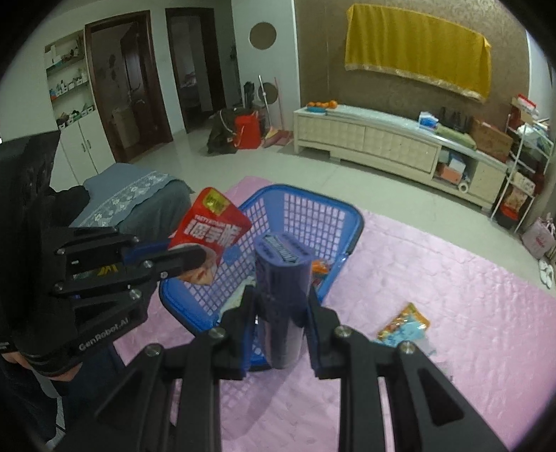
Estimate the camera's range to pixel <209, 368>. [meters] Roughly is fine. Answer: 0.06
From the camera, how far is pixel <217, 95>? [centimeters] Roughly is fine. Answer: 304
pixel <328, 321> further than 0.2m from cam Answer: no
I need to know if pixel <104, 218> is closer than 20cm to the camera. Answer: no
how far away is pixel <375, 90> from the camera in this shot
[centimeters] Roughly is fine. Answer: 139
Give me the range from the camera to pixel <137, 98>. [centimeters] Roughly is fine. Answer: 228
